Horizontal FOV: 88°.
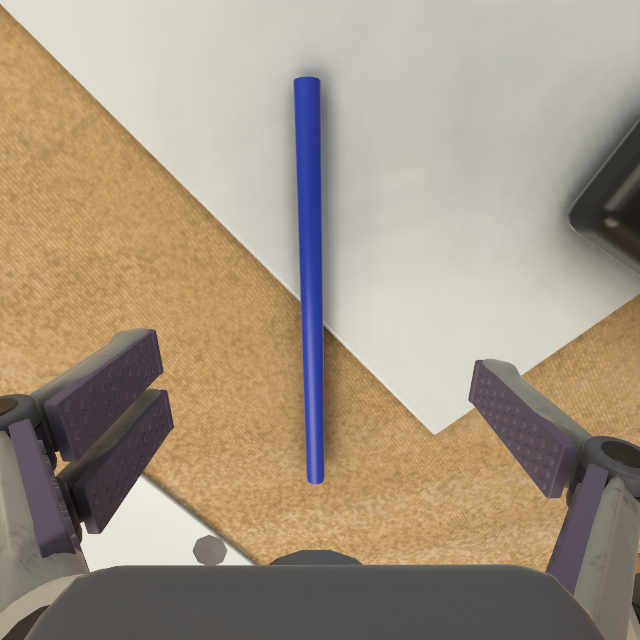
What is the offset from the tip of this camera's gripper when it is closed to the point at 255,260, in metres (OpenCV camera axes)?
(-0.034, -0.056, 0.048)

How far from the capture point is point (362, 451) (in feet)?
0.732

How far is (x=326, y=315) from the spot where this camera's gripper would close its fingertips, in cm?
6.0

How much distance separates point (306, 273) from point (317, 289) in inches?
0.40

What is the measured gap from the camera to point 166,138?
154 mm

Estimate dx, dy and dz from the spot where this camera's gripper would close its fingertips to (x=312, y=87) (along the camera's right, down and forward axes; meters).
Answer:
(-0.003, -0.121, 0.007)

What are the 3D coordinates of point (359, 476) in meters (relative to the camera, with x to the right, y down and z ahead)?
(0.028, 0.110, 0.231)

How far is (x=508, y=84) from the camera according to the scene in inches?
5.77

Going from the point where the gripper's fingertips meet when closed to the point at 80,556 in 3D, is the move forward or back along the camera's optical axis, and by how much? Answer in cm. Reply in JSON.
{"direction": "back", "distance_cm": 7.9}

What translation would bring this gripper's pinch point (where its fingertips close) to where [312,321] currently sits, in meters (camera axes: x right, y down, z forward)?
(-0.003, -0.023, 0.043)

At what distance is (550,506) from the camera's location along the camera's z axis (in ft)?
0.789

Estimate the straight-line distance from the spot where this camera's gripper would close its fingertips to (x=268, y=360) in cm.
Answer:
7.5

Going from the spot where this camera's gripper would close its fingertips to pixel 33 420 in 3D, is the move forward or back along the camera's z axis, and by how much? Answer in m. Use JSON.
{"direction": "back", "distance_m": 0.055}

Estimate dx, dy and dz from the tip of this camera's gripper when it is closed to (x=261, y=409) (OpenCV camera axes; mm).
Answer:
(-37, 34, 81)

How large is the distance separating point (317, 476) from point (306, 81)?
0.212m

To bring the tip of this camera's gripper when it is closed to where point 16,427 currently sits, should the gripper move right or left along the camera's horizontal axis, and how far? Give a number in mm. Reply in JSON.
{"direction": "left", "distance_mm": 64}

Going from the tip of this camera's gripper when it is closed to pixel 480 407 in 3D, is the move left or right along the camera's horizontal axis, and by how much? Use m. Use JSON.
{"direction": "right", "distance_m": 0.060}

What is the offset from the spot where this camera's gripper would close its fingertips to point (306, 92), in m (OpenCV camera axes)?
(-0.005, -0.119, 0.007)

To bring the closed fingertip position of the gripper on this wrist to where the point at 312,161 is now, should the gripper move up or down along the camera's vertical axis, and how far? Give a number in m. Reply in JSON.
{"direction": "up", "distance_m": 0.094}
